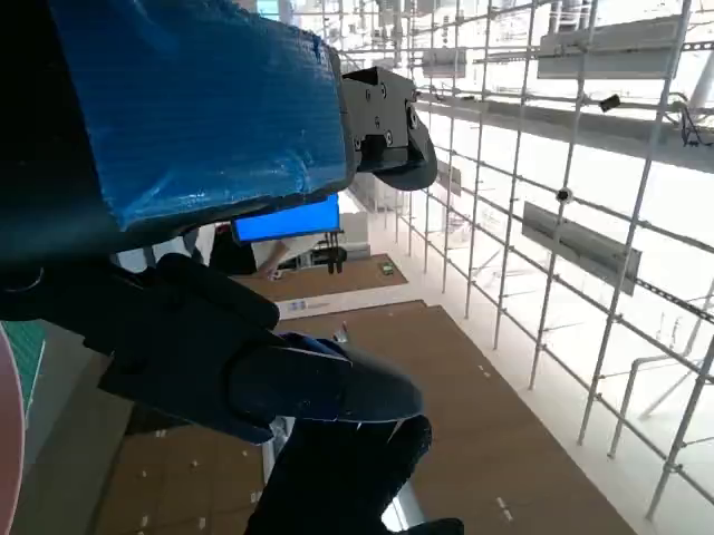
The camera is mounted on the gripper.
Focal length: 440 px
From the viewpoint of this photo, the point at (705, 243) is 231 centimetres away.
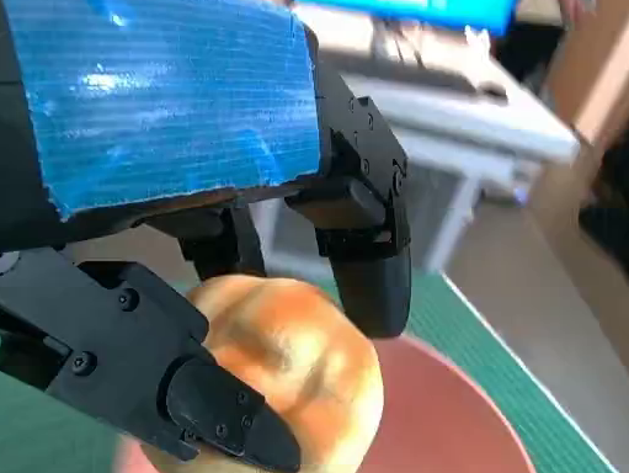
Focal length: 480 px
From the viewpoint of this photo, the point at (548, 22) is 194 centimetres away.
